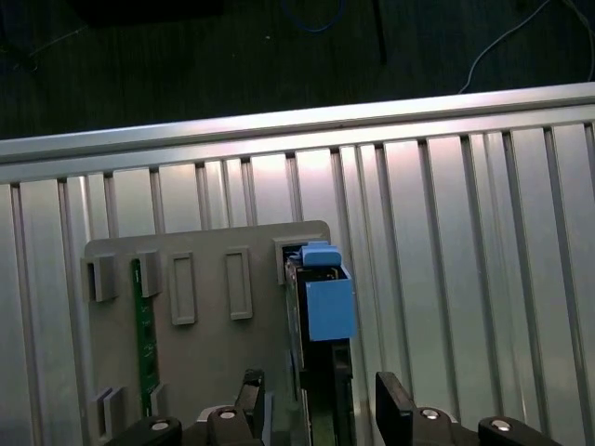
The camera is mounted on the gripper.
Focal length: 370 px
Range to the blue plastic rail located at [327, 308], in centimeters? about 16.2cm
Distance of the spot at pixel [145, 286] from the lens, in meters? about 0.283m
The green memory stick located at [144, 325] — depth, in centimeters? about 28.8cm
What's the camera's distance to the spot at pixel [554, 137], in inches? about 13.2in
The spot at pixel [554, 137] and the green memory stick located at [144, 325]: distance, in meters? about 0.394m
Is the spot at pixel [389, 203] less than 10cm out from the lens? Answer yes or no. no
